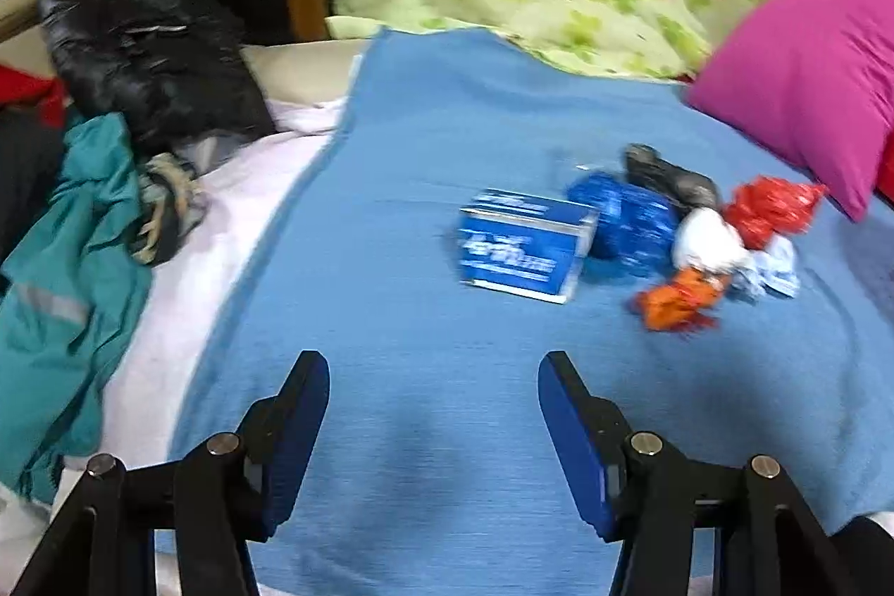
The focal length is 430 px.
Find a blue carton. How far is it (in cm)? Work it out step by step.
Pixel: (523, 253)
Edge pixels: (457, 230), (585, 257)
Apparent size = sqrt((585 - 457)^2 + (257 - 230)^2) = 131 px
Physical size: about 9.6 cm
Distance = focal length * physical size / apparent size = 430 * 9.6 / 131 = 31.5 cm
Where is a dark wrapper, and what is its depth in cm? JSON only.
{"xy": [666, 182], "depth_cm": 34.5}
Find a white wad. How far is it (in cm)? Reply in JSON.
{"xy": [710, 239], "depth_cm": 27.7}
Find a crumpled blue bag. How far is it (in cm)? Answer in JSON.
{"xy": [628, 215], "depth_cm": 31.0}
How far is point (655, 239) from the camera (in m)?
0.298
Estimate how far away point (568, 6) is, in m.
0.827
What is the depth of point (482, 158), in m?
0.486
